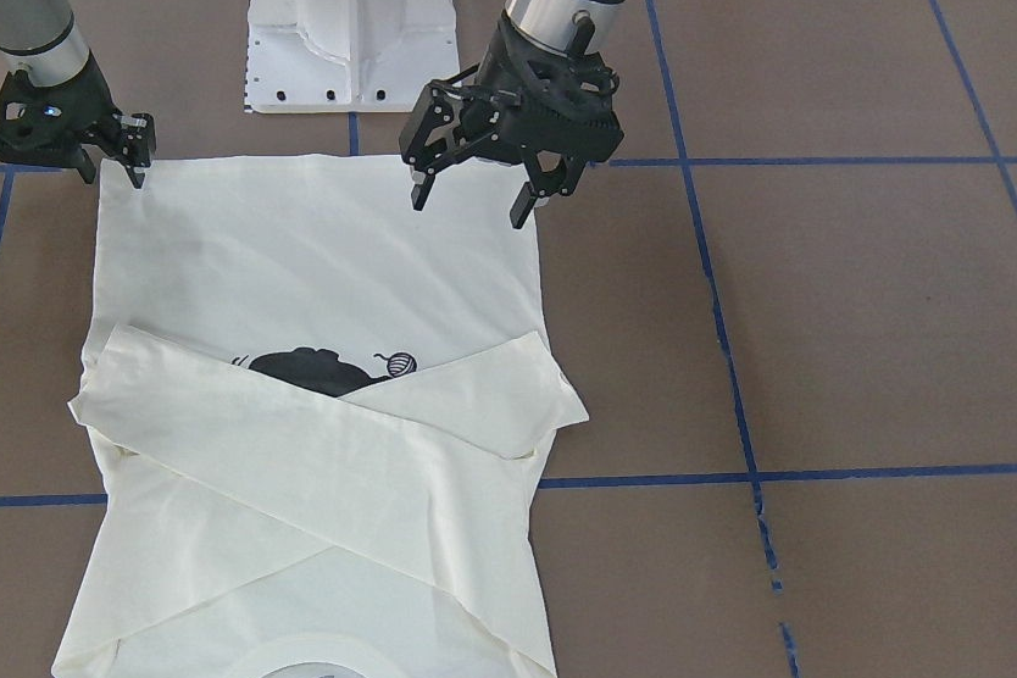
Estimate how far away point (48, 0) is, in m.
0.711
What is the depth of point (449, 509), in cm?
81.1
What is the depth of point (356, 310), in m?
0.913
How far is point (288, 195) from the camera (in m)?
0.973
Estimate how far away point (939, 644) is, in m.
0.793
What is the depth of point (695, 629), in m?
0.788
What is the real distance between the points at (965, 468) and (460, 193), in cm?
61.6
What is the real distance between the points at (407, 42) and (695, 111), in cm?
37.3
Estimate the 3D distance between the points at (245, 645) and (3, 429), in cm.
33.4
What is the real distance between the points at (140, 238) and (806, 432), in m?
0.748
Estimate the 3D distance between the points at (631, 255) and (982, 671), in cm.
53.2
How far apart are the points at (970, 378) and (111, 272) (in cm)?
94.4
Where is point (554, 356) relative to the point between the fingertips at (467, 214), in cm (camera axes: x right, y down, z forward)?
10.3, 11.9, 17.2
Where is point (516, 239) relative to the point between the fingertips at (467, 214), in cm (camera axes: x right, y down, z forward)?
7.0, -1.7, 23.5
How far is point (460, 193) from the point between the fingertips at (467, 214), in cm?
26.9
